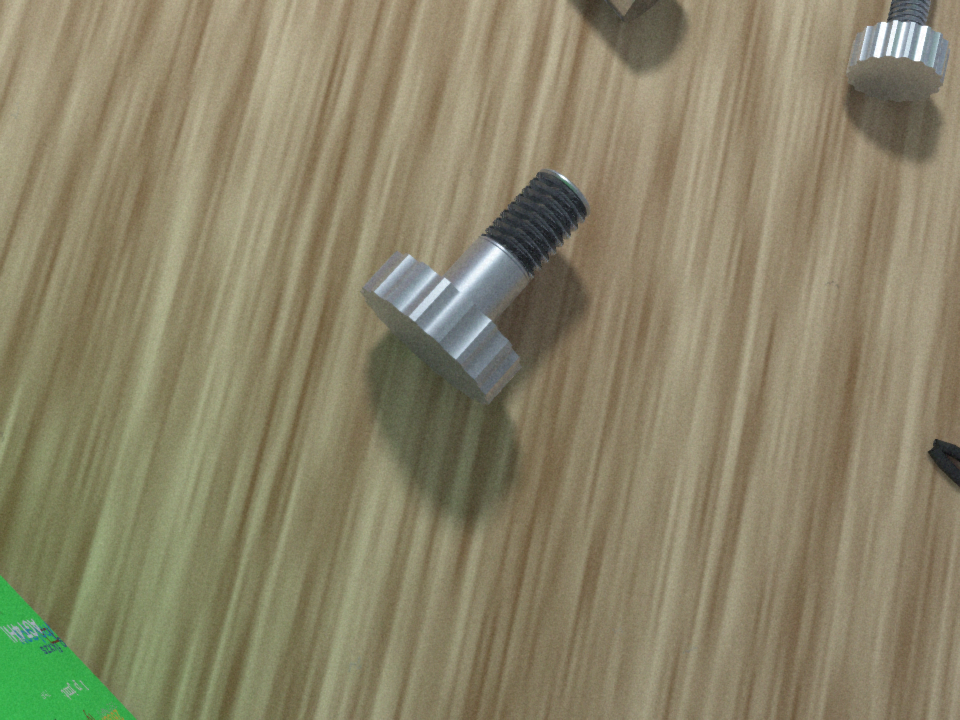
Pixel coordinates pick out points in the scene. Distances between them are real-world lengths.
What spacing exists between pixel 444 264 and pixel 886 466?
0.15m

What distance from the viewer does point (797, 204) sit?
1.102ft

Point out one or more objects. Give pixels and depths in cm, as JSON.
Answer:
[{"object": "bolt", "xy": [481, 278], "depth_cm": 28.9}]

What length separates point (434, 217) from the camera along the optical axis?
1.068 ft

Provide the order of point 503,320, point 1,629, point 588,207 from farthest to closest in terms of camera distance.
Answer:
point 503,320, point 588,207, point 1,629

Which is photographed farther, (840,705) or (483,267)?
(840,705)

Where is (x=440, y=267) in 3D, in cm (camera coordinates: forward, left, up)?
(32.3, 1.2, 2.8)

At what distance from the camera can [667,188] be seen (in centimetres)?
33.3

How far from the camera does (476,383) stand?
28.0 cm

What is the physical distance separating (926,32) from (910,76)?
1.4 centimetres

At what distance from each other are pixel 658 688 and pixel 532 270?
0.418ft

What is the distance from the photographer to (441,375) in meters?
0.31

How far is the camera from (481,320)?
27.6cm

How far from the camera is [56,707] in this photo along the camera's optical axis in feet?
0.84

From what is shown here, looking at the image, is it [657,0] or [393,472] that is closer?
[393,472]

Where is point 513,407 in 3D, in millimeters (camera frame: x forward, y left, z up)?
(318, -10, -14)

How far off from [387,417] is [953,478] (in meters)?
0.17

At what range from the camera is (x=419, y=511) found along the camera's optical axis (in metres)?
0.31
